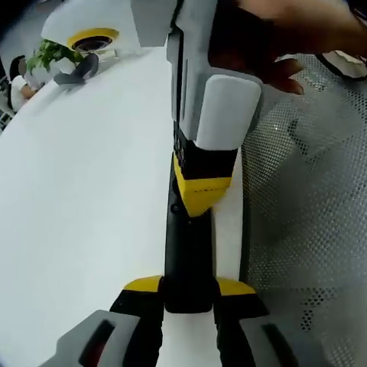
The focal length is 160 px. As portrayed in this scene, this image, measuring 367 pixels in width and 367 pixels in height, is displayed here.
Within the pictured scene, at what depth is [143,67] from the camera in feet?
1.186

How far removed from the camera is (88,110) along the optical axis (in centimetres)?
26.2

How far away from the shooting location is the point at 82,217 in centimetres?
15.0

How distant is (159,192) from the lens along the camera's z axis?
16.0 cm

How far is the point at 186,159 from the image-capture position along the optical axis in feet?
0.243

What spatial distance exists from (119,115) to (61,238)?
0.199 metres

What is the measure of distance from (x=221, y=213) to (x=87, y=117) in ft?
0.933

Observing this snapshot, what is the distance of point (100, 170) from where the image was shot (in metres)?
0.179

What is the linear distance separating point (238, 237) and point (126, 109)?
0.836 feet

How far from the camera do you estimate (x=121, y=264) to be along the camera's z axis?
0.125 meters

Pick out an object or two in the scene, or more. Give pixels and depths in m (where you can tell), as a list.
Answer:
- remote control (186, 260): 0.115 m
- white mesh cloth (320, 222)

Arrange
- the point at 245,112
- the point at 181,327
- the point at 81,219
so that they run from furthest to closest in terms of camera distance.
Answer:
1. the point at 81,219
2. the point at 181,327
3. the point at 245,112

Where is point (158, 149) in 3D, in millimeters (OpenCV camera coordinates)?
(-30, -41, 188)

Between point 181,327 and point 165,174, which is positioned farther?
point 165,174

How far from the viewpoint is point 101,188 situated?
16.6cm

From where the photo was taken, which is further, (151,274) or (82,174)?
(82,174)

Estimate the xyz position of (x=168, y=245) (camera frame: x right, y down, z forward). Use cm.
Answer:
(-1.2, 5.0, 12.3)

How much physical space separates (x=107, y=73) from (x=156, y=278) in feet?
1.824
